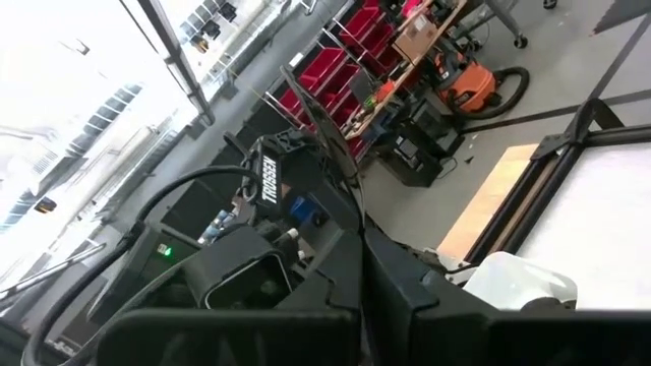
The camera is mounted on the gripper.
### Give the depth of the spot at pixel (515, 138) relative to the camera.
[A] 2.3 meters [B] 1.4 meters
A

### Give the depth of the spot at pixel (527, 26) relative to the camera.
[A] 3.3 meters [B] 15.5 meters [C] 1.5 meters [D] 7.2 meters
A

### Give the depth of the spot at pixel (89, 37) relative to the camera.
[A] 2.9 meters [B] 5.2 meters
A

